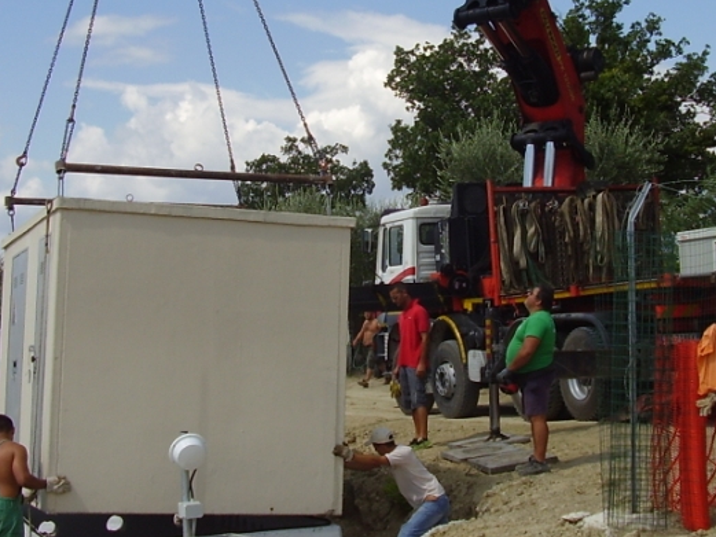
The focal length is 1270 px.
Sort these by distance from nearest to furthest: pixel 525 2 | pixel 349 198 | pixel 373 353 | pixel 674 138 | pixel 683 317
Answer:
pixel 683 317 < pixel 525 2 < pixel 373 353 < pixel 674 138 < pixel 349 198

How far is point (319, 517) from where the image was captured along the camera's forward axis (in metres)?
9.81

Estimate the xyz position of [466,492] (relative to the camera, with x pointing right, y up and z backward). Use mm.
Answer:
(948, -1940, -11148)

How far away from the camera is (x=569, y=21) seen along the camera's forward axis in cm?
3990

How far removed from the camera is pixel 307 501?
9708 millimetres

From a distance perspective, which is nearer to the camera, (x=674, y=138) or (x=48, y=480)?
(x=48, y=480)

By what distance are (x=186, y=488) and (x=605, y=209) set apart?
7740mm

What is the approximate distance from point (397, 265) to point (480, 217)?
12.3ft

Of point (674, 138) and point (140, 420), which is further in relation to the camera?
point (674, 138)

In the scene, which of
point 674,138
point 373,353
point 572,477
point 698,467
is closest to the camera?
point 698,467

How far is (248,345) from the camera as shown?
9422 millimetres

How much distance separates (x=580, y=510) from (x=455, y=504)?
5.75ft

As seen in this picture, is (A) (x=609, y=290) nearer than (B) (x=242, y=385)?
No

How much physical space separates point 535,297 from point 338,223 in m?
2.52

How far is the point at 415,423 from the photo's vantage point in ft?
43.3

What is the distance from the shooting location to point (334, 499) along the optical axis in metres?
9.82

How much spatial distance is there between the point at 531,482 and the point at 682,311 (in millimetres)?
2945

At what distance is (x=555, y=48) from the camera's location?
52.9ft

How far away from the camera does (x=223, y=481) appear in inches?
367

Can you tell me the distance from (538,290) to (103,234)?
14.1 feet

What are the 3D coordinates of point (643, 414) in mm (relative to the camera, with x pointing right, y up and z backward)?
(1981, -1008, -8786)

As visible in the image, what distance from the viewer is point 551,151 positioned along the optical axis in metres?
16.0

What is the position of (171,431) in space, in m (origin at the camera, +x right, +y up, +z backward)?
(-1.31, -1.15, -9.15)
